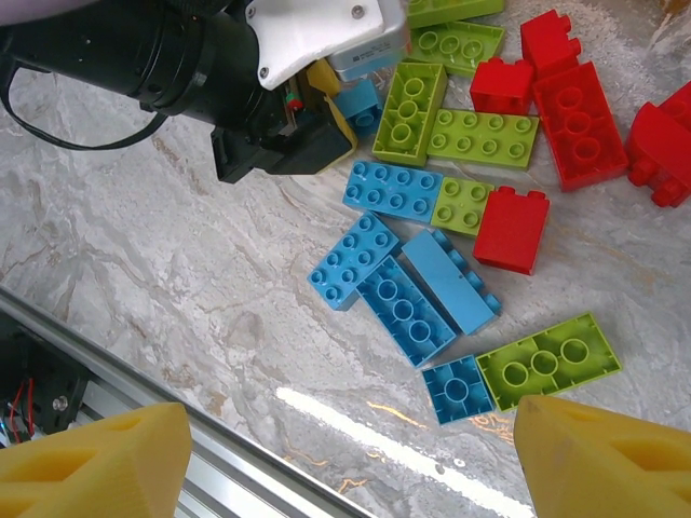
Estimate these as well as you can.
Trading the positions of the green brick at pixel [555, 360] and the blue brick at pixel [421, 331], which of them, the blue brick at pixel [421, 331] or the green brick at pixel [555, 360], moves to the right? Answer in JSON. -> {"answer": "the blue brick"}
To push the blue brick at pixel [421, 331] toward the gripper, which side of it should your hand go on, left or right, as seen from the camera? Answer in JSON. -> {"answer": "right"}
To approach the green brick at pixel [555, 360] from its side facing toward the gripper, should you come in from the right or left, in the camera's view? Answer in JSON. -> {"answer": "left"}
